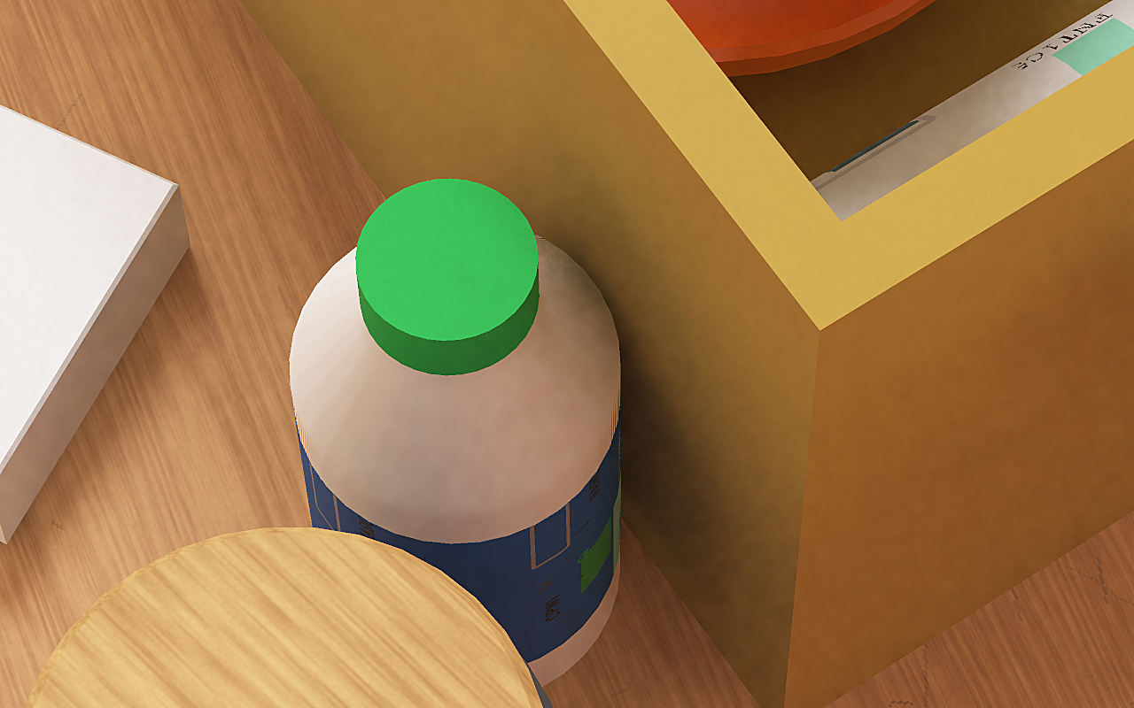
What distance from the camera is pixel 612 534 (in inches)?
30.53

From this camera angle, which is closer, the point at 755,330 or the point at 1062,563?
the point at 755,330

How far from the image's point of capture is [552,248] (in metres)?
0.738

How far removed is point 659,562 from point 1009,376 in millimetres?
118

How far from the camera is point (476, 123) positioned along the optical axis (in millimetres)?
755

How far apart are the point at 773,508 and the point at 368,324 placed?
0.249ft

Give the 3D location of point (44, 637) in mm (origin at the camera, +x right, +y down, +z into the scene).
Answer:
(-99, 54, 806)

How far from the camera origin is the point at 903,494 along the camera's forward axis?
2.384 feet

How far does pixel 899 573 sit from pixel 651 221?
103mm

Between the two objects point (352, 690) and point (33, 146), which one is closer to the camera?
point (352, 690)

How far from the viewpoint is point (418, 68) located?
770 mm

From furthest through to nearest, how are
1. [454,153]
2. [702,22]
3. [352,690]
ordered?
[702,22], [454,153], [352,690]

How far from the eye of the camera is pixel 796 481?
0.697m

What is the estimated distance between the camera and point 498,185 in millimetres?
764

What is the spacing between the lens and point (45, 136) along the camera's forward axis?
82.4cm

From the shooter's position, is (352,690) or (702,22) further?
(702,22)

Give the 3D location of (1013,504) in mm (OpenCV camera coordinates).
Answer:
(80, 27, 767)

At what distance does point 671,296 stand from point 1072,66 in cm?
12.8

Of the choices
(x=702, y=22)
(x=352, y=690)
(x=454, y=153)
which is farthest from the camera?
(x=702, y=22)

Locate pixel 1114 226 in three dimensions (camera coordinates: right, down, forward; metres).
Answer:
(0.088, -0.021, 0.683)

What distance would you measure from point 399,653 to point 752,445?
0.277ft

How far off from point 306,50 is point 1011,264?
214mm

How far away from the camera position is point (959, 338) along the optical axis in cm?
68.2
